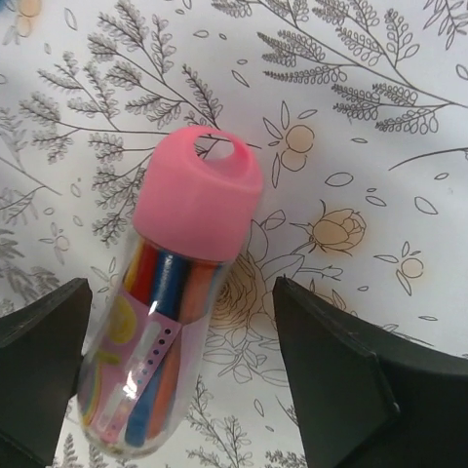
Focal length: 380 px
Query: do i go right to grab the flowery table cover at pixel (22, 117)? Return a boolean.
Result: false
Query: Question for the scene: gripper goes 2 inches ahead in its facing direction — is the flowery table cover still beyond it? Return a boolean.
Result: true
